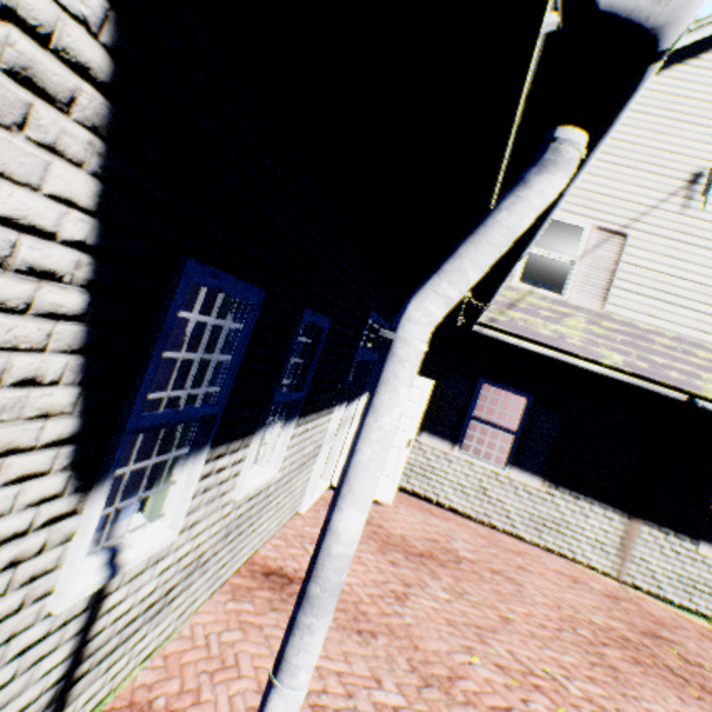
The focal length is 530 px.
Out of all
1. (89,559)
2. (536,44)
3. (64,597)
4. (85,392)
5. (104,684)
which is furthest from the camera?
(104,684)

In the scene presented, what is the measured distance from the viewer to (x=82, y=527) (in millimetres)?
2271

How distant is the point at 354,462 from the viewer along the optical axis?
1556 millimetres

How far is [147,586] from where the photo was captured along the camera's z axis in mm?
3260

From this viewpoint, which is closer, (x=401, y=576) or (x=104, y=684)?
(x=104, y=684)

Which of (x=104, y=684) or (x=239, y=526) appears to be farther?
(x=239, y=526)

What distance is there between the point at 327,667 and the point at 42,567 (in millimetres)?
2991

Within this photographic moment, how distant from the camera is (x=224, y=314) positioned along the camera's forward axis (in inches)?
128

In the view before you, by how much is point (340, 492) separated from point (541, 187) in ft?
3.36

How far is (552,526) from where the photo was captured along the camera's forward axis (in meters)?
10.5

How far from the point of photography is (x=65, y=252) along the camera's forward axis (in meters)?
1.60

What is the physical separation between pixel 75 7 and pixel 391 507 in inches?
361

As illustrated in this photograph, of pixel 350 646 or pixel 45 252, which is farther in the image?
pixel 350 646

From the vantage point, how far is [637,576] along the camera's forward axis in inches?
405

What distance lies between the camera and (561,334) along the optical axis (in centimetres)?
963

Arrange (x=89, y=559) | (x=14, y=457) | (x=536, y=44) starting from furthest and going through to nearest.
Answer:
(x=89, y=559), (x=14, y=457), (x=536, y=44)

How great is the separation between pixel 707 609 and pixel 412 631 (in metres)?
7.27

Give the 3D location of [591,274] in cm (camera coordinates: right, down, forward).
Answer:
(447, -162, 1042)

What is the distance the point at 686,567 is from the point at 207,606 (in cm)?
900

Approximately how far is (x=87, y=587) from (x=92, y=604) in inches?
11.2

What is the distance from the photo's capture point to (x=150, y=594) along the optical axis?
336cm

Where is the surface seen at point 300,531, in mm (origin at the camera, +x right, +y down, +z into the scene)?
(-729, 2197, 7076)

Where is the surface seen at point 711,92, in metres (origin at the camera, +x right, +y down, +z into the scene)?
(6.74, -5.06, 10.14)
